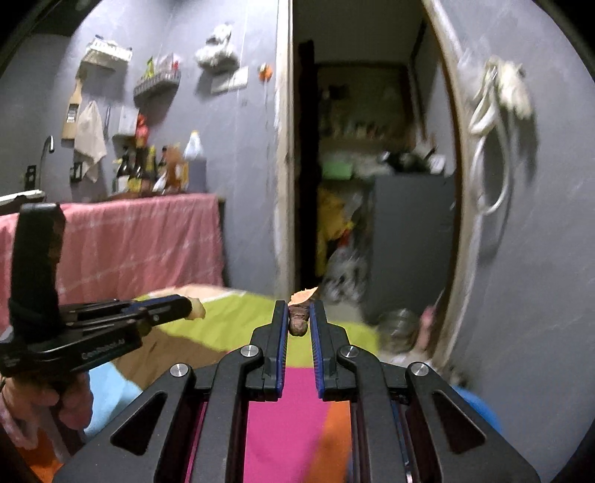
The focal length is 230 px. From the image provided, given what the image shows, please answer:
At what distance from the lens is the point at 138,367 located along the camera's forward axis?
0.796 feet

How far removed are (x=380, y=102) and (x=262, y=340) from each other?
224.8 centimetres

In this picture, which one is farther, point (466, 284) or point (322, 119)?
point (322, 119)

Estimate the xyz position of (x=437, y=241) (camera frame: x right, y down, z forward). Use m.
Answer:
(0.737, -0.032, 1.027)

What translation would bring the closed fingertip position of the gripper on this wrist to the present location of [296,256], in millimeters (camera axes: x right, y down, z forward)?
(6, -1, 814)

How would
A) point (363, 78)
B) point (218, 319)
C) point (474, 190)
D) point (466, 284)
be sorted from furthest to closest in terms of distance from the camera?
point (363, 78) > point (466, 284) > point (474, 190) > point (218, 319)

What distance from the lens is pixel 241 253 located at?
2.905 ft

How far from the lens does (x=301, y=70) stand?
1361mm

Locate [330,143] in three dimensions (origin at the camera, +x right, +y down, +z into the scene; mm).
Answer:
(310, -930, 1877)

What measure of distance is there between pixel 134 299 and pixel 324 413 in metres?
0.454

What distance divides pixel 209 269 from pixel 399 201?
0.909 metres

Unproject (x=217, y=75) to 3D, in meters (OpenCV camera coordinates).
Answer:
(-0.334, -0.739, 0.733)

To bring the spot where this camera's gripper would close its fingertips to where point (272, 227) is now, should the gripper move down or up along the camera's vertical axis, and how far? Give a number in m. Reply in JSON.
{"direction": "up", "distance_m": 0.110}

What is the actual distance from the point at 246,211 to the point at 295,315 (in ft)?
2.526

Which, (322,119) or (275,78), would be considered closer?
(275,78)

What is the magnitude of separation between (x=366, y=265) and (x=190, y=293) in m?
1.053

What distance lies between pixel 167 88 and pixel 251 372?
1264mm

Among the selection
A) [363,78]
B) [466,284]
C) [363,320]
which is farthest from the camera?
[363,78]

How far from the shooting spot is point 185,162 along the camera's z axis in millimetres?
696

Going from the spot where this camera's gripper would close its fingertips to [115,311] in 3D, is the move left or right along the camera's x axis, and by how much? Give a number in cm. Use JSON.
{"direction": "left", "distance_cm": 16.1}

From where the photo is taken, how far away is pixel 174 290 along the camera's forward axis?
46.4 centimetres

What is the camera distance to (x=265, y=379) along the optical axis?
64mm

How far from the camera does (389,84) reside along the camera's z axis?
63.14 inches

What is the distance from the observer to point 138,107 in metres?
0.804

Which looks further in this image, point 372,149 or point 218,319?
point 372,149

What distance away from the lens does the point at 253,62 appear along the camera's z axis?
2.286ft

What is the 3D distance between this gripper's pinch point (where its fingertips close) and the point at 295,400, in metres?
0.174
